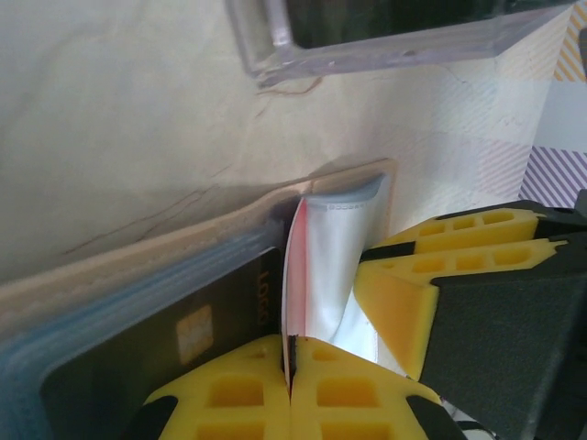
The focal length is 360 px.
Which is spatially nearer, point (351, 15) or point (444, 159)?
point (351, 15)

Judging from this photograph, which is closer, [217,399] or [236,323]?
[217,399]

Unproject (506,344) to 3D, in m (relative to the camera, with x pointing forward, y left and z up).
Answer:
(0.098, -0.060, -0.034)

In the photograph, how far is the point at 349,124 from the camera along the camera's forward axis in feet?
0.390

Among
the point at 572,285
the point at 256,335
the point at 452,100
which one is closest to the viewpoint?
the point at 572,285

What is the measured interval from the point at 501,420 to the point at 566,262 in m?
0.050

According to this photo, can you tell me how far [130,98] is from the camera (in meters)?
0.063

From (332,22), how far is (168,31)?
0.033 m

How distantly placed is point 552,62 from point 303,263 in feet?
1.390

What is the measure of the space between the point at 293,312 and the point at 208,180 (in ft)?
0.179

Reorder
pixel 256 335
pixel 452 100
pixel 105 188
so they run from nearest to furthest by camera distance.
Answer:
pixel 105 188 < pixel 256 335 < pixel 452 100

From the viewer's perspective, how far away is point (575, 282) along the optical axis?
86 millimetres

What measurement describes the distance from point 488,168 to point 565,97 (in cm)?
28.9

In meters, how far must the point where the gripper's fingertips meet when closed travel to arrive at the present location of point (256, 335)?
0.018

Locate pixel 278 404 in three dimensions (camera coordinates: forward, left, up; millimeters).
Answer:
(62, 2, -32)

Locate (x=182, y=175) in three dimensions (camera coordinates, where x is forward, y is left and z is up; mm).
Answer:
(76, 22, 10)

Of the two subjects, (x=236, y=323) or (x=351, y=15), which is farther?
(x=236, y=323)

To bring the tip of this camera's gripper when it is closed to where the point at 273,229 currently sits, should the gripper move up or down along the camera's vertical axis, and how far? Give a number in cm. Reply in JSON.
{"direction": "up", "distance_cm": 3.3}

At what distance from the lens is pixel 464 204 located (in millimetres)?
269

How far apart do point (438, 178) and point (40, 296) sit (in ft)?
0.646

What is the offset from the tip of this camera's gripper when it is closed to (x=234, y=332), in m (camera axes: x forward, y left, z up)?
(0.006, 0.016, 0.005)

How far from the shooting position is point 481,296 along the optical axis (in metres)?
0.097

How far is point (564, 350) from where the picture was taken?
9.3cm

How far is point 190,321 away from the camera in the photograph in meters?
0.085

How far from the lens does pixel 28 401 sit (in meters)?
0.062

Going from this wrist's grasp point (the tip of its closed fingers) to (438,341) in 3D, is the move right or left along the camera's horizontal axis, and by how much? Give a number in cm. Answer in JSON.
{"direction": "right", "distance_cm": 4.4}

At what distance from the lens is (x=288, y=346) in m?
0.080
